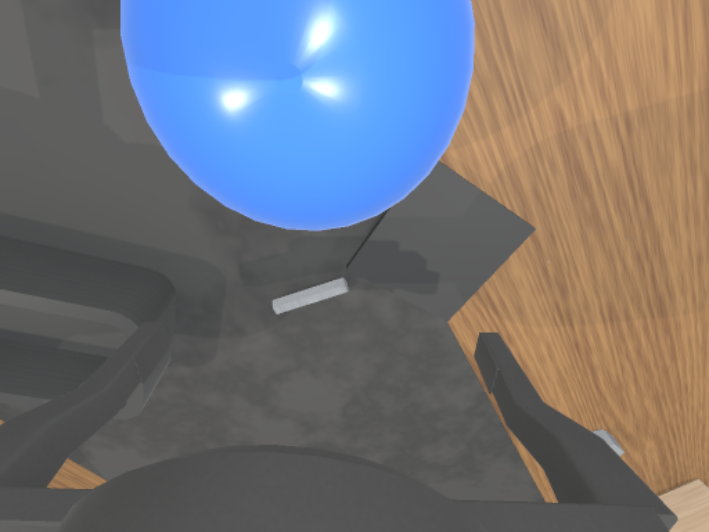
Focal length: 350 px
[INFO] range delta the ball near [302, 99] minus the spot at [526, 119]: -0.07 m.
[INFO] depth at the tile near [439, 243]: 0.14 m.
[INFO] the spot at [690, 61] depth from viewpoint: 0.11 m.
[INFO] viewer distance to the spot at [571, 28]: 0.11 m.
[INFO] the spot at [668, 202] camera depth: 0.14 m.
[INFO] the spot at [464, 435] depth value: 0.20 m.
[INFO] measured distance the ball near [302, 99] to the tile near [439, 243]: 0.10 m.
